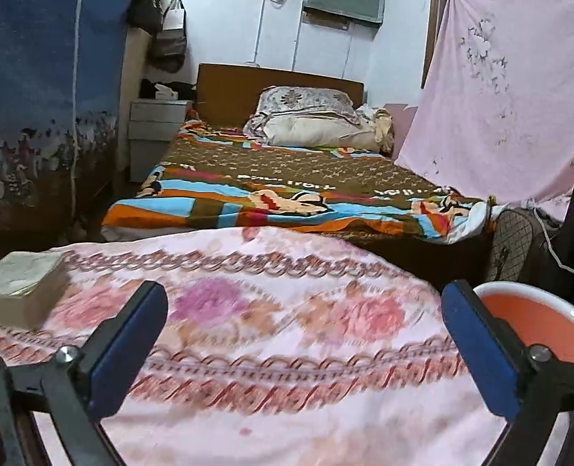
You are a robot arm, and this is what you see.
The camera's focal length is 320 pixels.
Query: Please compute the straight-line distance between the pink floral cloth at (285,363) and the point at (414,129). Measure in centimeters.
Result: approximately 193.2 cm
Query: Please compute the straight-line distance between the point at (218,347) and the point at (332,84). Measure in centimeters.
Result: approximately 265.2 cm
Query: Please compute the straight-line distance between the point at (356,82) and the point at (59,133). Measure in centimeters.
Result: approximately 242.2 cm
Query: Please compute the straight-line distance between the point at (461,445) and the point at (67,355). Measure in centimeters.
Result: approximately 24.0 cm
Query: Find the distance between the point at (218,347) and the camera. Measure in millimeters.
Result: approximately 261 mm
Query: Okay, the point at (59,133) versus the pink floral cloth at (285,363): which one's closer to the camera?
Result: the pink floral cloth at (285,363)
